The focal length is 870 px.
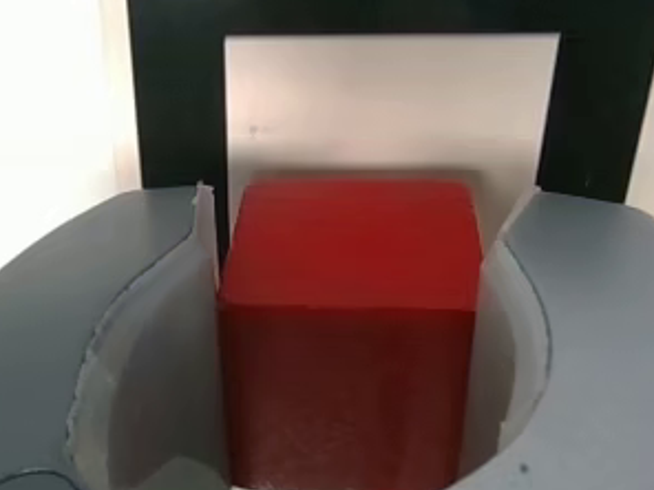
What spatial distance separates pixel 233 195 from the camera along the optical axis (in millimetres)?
179

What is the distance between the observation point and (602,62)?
0.17 meters

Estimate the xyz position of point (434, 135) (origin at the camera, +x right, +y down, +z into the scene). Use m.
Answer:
(0.020, -0.021, 0.174)

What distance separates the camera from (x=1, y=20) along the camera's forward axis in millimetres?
160

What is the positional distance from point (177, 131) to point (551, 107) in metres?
0.07

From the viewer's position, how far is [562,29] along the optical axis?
0.544 ft

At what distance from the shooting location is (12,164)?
0.17 m

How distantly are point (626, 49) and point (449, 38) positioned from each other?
32mm

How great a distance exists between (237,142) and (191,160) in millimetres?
10

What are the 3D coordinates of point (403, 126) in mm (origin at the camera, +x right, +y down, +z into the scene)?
(14, -23, 173)

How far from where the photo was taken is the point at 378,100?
0.560 ft

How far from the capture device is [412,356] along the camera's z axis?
12.7 centimetres

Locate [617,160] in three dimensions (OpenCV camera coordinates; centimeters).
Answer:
(5.6, -1.6, 17.8)

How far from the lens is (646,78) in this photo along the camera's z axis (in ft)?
0.56

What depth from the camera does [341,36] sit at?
6.48 inches

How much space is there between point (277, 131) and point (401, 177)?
0.088 ft

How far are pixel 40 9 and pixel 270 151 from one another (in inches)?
2.06
